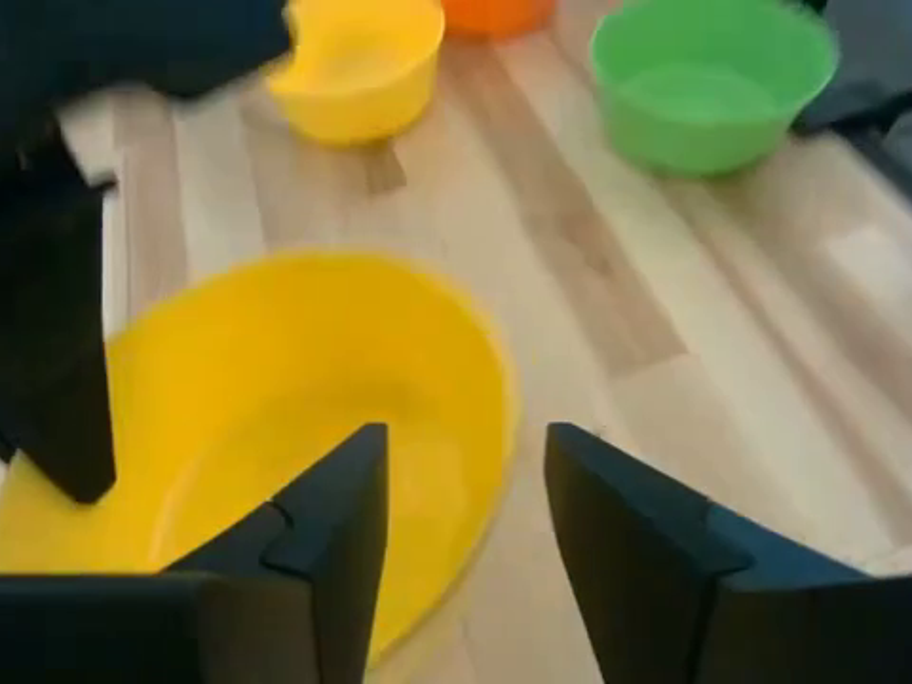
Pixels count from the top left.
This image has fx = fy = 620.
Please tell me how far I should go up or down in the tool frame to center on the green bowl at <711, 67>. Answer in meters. up by 0.090 meters
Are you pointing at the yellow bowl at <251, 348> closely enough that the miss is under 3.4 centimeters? no
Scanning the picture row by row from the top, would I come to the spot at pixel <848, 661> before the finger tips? no
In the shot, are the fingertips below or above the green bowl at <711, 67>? below
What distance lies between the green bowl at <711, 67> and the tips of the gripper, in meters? about 0.369 meters
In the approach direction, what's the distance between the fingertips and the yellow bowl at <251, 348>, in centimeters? about 8.4 centimeters
